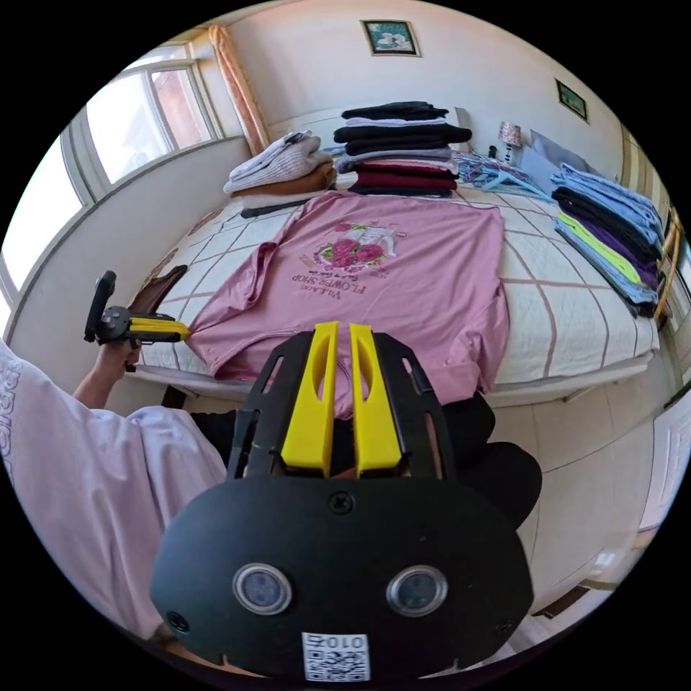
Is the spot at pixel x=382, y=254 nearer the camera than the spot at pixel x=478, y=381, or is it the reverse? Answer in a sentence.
The spot at pixel x=478, y=381 is closest.
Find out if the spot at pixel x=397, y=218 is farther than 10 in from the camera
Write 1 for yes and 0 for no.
1
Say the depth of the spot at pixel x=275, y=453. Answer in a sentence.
I'd say 2.4 in.
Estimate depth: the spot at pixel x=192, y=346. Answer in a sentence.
It's 13.9 in away.
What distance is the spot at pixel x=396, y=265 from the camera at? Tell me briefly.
About 12.5 in from the camera.
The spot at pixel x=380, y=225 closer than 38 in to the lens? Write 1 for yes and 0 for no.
1
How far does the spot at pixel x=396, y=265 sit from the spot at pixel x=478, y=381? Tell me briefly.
roughly 8.9 in
